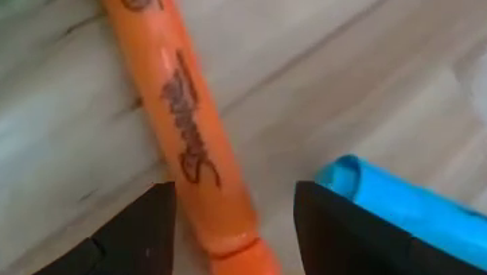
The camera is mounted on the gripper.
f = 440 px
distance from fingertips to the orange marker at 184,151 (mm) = 19
